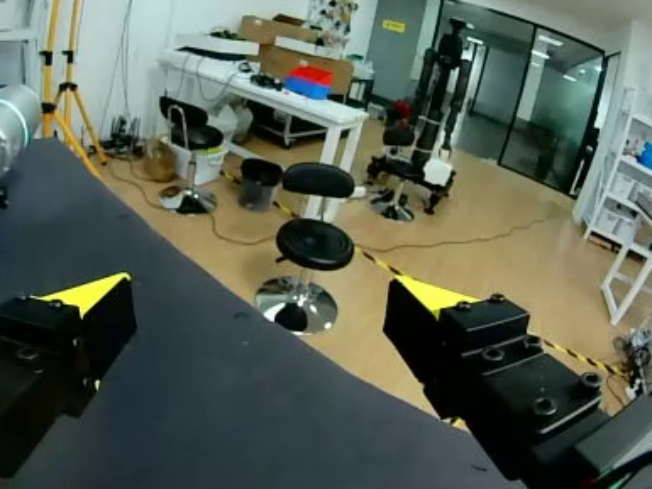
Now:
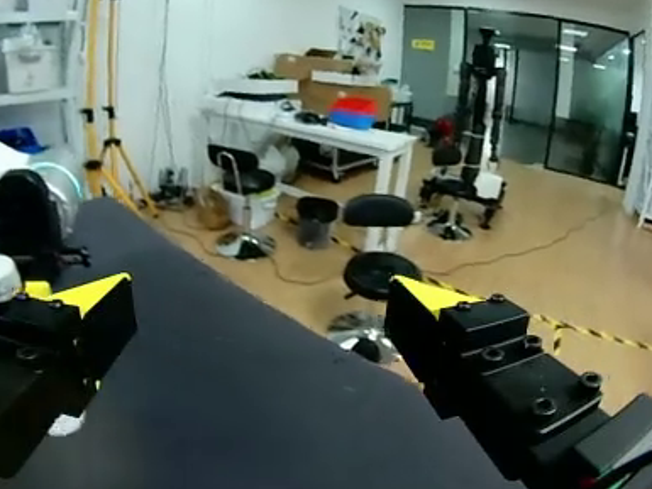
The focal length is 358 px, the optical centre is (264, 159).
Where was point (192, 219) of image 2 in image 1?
[139, 169]
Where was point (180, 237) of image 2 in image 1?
[124, 187]
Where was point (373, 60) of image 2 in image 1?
[341, 33]
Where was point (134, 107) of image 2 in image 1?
[94, 53]
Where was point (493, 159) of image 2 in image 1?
[445, 147]
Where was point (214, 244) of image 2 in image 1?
[157, 196]
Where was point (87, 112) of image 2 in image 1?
[46, 55]
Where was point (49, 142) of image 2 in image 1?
[7, 82]
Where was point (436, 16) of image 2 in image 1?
[411, 0]
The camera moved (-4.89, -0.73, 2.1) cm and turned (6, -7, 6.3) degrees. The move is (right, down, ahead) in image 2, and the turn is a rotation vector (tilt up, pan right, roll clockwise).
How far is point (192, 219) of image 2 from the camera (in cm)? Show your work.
In image 1: (139, 169)
Lens distortion: small
Corrected for the turn = (139, 169) rotated by (-6, 7, -6.3) degrees = (189, 217)
Disparity in x = 189 - 192 = -3 px, too small to triangulate
Depth ≈ 254.3 cm
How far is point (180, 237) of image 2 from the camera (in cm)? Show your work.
In image 1: (124, 187)
Lens distortion: too large to triangulate
Depth ≈ 226.8 cm
